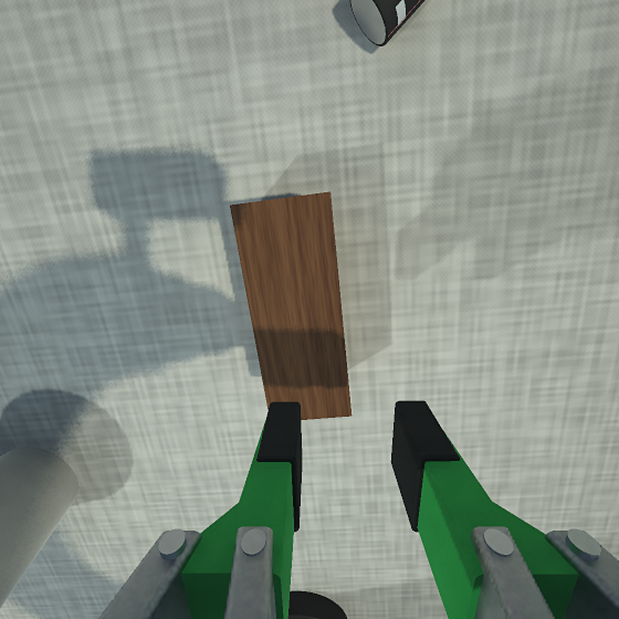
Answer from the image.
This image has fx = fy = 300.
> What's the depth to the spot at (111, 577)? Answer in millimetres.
It's about 271 mm away.
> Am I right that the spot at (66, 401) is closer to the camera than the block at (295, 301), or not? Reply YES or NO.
NO.
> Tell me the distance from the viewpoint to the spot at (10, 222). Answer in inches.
That's 7.2 in.
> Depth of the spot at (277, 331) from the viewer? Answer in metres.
Somewhere near 0.145 m.
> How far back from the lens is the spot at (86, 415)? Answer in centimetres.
I'd say 22.1 cm.
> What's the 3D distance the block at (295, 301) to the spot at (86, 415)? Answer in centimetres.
I'd say 19.6 cm.
